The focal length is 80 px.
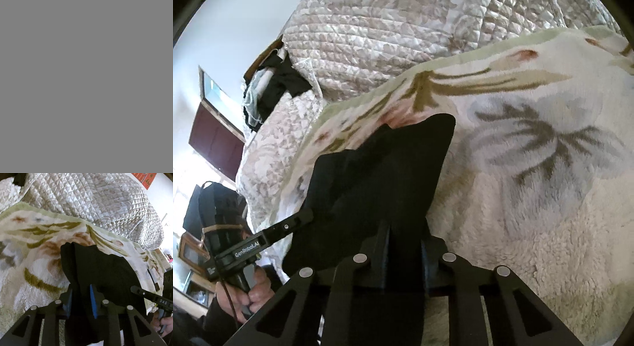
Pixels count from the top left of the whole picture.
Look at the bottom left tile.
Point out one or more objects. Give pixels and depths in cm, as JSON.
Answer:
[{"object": "fleecy floral blanket", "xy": [16, 274], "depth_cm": 10.2}]

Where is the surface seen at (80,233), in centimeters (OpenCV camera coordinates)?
(-2.2, -9.7, 28.9)

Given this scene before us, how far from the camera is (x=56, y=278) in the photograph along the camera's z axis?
0.145m

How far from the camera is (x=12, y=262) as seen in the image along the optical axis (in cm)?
10.8

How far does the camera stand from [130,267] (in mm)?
220

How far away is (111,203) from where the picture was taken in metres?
0.402

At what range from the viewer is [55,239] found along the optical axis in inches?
8.72

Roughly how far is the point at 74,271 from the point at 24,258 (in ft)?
0.362

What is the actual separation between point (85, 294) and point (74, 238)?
0.185 metres

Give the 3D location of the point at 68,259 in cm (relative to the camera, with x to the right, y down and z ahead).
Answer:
(-3.3, 0.0, 15.1)

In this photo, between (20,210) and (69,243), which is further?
(20,210)

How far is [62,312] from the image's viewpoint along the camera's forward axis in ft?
0.203

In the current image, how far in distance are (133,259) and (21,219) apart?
21.41 inches

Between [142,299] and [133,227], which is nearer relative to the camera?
[142,299]

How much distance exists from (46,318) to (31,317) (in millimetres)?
16

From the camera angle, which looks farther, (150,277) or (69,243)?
(150,277)

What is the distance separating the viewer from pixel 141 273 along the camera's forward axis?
0.342 metres

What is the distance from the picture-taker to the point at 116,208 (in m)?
0.416
